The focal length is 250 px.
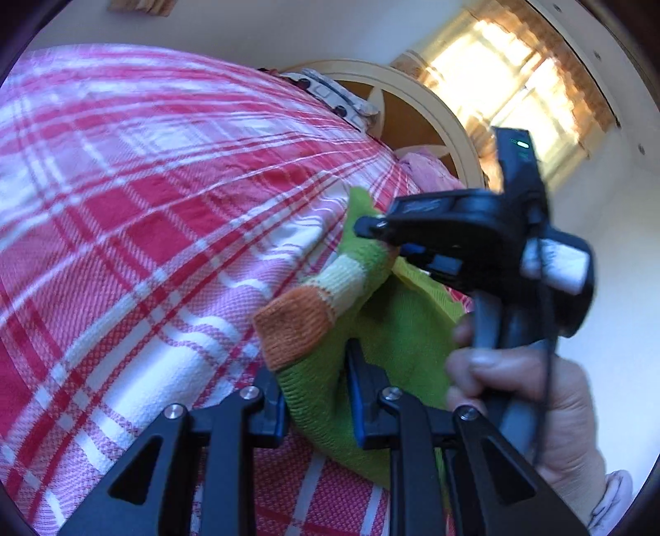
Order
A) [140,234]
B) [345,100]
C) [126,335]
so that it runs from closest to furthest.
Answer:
1. [126,335]
2. [140,234]
3. [345,100]

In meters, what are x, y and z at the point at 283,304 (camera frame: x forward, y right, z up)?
(0.085, -0.014, -0.008)

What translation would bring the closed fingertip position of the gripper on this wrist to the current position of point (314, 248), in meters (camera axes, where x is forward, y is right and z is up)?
(0.056, -0.007, 0.059)

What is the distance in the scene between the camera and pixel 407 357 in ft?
0.43

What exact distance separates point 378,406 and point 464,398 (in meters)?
0.06

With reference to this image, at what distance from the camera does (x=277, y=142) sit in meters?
0.28

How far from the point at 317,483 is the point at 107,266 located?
136mm

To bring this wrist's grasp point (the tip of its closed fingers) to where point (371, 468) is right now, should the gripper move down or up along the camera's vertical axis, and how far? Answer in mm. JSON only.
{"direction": "down", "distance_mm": 47}

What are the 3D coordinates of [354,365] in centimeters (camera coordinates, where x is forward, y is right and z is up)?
(9.2, 1.2, -3.2)

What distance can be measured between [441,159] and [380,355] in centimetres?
155.0

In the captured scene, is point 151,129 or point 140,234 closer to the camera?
point 140,234

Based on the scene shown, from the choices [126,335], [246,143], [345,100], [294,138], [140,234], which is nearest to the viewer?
[126,335]

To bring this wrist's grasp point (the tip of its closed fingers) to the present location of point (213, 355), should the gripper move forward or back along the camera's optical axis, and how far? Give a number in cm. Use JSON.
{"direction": "back", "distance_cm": 3.6}

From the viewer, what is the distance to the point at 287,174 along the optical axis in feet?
0.79

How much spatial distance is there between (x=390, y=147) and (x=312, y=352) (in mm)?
1560

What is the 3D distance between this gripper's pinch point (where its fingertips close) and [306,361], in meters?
0.05

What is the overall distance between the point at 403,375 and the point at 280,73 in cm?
180.9

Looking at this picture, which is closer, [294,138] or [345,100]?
[294,138]

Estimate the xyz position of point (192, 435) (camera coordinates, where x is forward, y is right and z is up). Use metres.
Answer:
(0.058, -0.040, -0.047)

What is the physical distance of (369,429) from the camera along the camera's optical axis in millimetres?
64

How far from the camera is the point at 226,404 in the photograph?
66 millimetres

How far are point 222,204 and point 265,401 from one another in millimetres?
134

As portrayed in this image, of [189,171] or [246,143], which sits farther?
[246,143]

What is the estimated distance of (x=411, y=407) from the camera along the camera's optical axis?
0.07m

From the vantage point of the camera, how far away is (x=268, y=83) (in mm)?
620

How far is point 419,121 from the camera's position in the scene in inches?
47.17

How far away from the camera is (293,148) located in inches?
11.76
